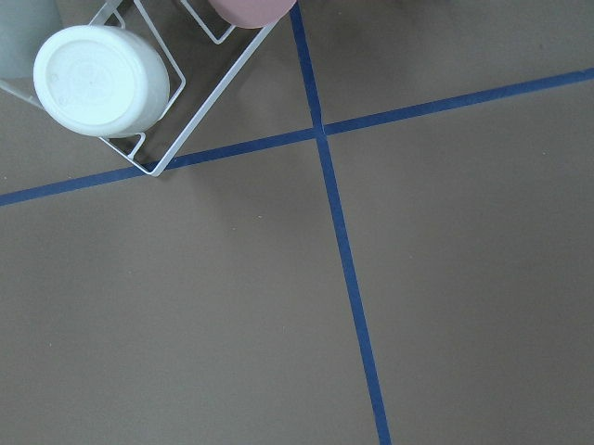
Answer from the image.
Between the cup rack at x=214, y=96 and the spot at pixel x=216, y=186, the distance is 0.08 meters.
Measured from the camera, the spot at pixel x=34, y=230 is 0.39 meters away.
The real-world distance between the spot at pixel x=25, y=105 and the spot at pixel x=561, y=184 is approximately 0.49 meters.
